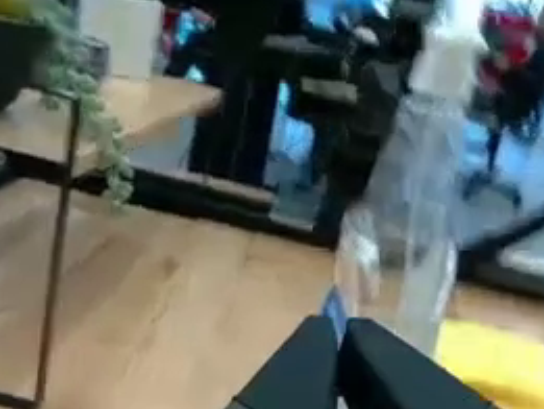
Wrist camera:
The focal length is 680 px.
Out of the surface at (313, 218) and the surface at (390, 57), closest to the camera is the surface at (390, 57).
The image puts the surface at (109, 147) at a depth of 392 millimetres.
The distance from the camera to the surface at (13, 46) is 374 millimetres.
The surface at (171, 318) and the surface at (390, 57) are 302 millimetres apart.
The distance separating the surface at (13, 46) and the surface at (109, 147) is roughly 74 millimetres.
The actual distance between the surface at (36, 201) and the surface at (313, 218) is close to 304 millimetres.
